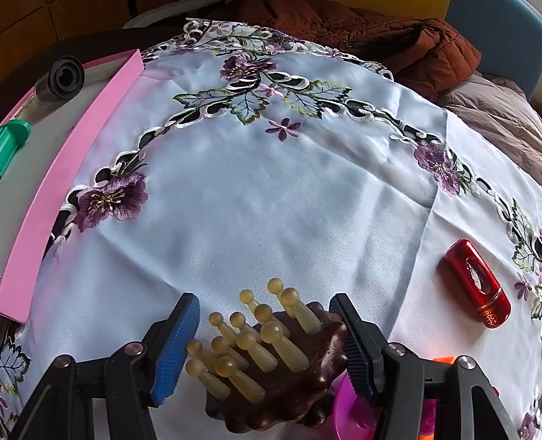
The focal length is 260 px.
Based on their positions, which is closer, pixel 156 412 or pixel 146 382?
pixel 146 382

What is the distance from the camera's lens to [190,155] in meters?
0.177

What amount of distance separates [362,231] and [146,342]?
0.456 ft

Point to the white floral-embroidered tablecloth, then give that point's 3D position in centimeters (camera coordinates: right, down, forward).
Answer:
[265, 187], at (-0.3, -2.2, 17.1)

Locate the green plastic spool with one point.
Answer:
(6,142)

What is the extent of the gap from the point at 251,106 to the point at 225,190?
96mm

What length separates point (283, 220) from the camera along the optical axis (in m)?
0.159

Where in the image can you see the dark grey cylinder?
[60,79]

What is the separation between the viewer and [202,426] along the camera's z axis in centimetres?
9.4

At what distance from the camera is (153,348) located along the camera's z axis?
71 mm

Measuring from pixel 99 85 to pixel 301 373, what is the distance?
13.99 inches

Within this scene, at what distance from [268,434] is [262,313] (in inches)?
2.68

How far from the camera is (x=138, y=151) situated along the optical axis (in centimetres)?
18.5

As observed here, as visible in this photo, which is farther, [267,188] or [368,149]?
[368,149]

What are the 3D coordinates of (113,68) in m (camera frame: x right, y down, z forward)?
(-0.194, -0.193, 0.239)

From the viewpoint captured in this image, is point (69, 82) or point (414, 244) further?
point (69, 82)

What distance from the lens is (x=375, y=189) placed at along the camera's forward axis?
7.16 inches

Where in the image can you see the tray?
(67, 170)

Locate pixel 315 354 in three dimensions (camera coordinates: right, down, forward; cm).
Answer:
(1.6, 4.5, 7.9)

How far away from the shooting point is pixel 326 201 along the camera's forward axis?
17.0cm

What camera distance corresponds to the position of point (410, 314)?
136mm
